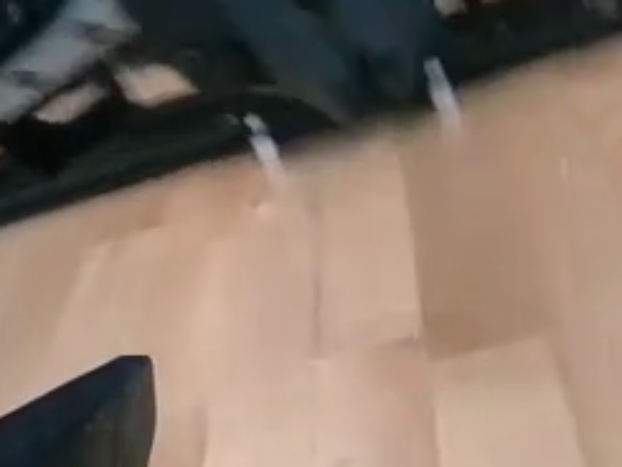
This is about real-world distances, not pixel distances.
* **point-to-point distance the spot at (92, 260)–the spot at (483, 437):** 268mm
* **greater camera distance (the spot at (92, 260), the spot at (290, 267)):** the spot at (92, 260)
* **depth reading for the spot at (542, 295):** 328mm
